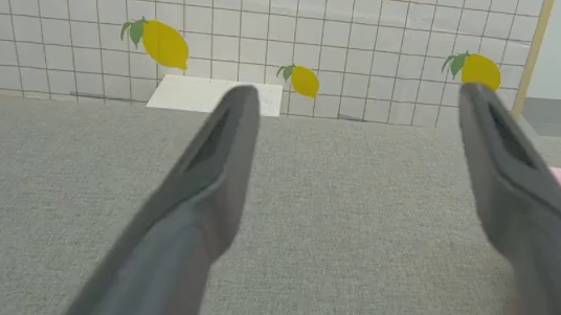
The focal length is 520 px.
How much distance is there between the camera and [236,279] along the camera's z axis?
0.980ft

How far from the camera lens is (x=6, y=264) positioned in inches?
12.08

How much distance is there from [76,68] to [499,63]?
78.5 centimetres

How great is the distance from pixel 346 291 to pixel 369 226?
0.185 feet

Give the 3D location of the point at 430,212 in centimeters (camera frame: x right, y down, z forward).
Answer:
(10.1, 3.7, 35.2)

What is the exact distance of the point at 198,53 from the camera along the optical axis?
37.11 inches

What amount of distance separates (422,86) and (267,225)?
0.695m

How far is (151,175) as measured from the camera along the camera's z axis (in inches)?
14.88

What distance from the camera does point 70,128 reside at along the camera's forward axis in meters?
0.434

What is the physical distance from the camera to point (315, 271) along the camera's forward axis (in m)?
0.305

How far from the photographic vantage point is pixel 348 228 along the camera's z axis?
1.103ft

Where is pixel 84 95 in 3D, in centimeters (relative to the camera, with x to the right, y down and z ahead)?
(-37.1, -12.1, 100.6)

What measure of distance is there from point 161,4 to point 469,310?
76.7 centimetres

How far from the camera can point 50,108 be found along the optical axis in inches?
18.28

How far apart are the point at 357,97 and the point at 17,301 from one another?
2.505ft

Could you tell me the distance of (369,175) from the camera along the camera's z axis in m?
0.387

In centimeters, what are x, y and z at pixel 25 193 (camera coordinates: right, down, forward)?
(-16.6, 2.1, 36.0)

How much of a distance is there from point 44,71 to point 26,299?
2.615 ft
